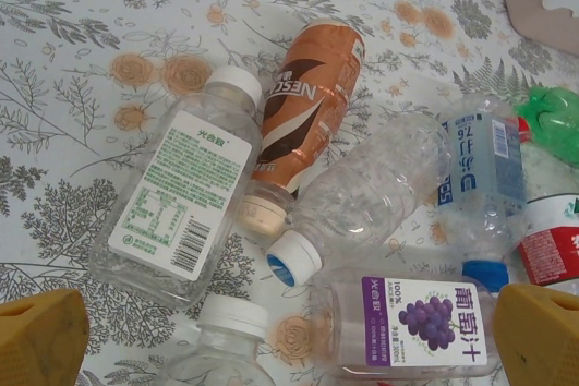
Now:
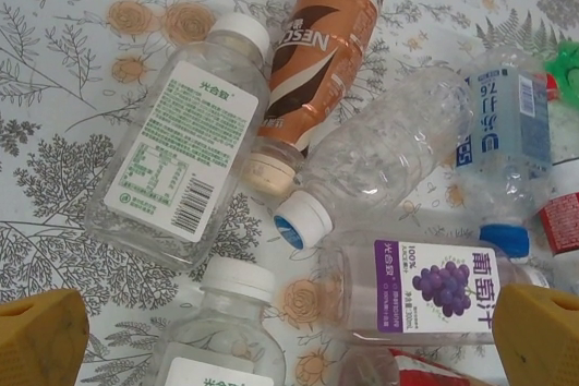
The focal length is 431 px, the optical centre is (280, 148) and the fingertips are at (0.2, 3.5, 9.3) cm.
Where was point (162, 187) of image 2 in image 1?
[162, 228]
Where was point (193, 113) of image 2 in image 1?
[191, 159]
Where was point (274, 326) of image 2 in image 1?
[267, 362]
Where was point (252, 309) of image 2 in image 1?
[246, 344]
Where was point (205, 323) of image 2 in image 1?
[201, 359]
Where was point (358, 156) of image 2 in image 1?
[345, 197]
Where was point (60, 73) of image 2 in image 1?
[67, 122]
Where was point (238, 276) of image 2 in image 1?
[233, 313]
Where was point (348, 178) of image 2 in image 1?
[336, 218]
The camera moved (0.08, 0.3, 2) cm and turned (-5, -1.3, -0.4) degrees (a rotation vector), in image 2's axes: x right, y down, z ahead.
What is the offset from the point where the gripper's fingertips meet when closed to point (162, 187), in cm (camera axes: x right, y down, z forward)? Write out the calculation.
Match in image 1: (162, 228)
Lens distortion: small
With the camera's turn undone = (162, 228) rotated by (5, 1.3, 0.4) degrees = (173, 188)
Disparity in x = 173 - 162 = 11 px
Pixels from centre = 173 - 280 = -107 px
Depth = (focal length · move right - pixels from centre · move ahead) / disparity = (431 · 0.08 - (-107) · 2) / 11 = (34.48 - (-214)) / 11 = 248.48 / 11 = 22.6 cm
Right of the camera = (x - centre x) · depth / focal length = (162 - 280) · 22.6 / 431 = -6.2 cm
Down from the camera = (y - centre y) · depth / focal length = (187 - 148) · 22.6 / 431 = 2.0 cm
From the fingertips = (right, down, depth) - fingertips = (-6.2, 2.0, 22.6) - (0.2, 3.5, 9.3) = (-6.4, -1.5, 13.3) cm
If I closed now, would that point be between the fingertips? no
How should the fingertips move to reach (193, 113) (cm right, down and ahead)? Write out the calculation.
Match in image 1: (191, 159)
Lens distortion: small
With the camera's turn undone = (191, 159) rotated by (5, 1.3, 0.4) degrees = (201, 121)
Disparity in x = 201 - 193 = 8 px, too small to triangulate
Depth ≈ 24.3 cm
Right of the camera = (x - centre x) · depth / focal length = (193 - 280) · 24.3 / 431 = -4.9 cm
Down from the camera = (y - centre y) · depth / focal length = (113 - 148) · 24.3 / 431 = -2.0 cm
From the fingertips = (right, down, depth) - fingertips = (-4.9, -2.0, 24.3) - (0.2, 3.5, 9.3) = (-5.1, -5.5, 15.0) cm
If I closed now, would that point be between the fingertips? no
